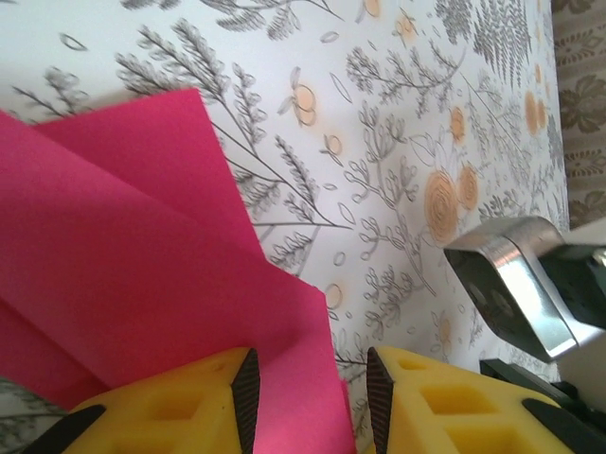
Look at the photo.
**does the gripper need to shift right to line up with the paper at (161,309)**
no

